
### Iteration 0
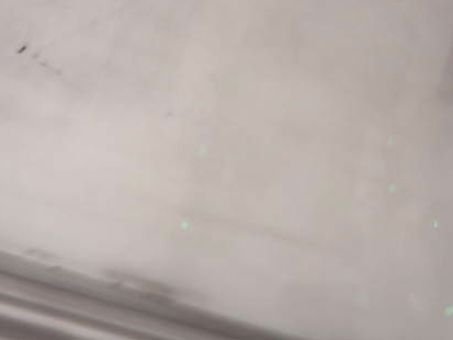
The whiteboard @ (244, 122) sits 41.0 centimeters from the camera.
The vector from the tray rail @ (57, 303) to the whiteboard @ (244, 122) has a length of 21.7 centimeters.
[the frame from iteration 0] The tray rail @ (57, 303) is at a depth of 42.9 centimeters.

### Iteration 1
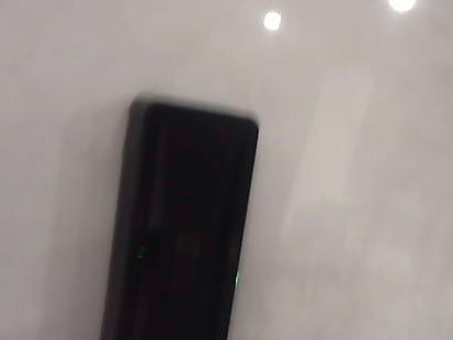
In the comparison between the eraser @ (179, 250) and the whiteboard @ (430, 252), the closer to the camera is the eraser.

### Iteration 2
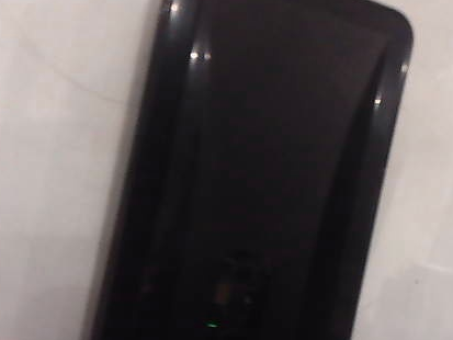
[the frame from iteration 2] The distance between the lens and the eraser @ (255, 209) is 10.3 centimeters.
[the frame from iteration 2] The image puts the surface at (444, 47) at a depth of 12.3 centimeters.
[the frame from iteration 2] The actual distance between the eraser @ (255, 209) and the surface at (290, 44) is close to 3.5 centimeters.
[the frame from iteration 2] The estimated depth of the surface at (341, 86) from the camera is 10.6 centimeters.
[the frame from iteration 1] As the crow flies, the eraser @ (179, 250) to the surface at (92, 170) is 5.0 centimeters.
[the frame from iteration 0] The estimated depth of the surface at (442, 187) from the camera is 41.0 centimeters.
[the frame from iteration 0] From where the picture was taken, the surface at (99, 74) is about 40.7 centimeters away.
